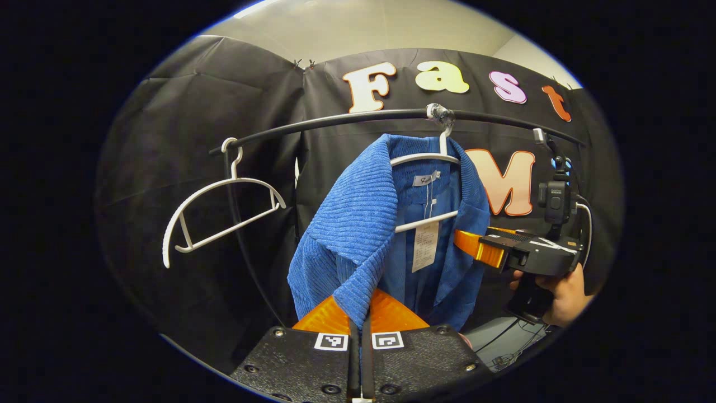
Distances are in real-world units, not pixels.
Q: Could you work out the distance between the point at (370, 275) and the point at (480, 304)?
A: Looks like 0.879 m.
Q: How far from the camera would you say the point at (480, 304) is?
A: Looks like 0.559 m.
Q: Measure the point at (495, 216) to the point at (408, 313), straight line.
A: About 0.694 m, straight-line.
Q: Estimate how far from the lens the point at (370, 275) is.
A: It's roughly 0.099 m from the lens.
Q: I want to know how far the point at (296, 139) is from the camera.
A: Somewhere near 0.754 m.
Q: Tell me the distance from the camera to the point at (495, 216).
A: Estimated at 0.552 m.
Q: Which object, the point at (274, 280) or the point at (408, 313), has more distance to the camera?
A: the point at (274, 280)
Q: So how far away from us is the point at (242, 133) in this picture?
A: 0.468 m, roughly.
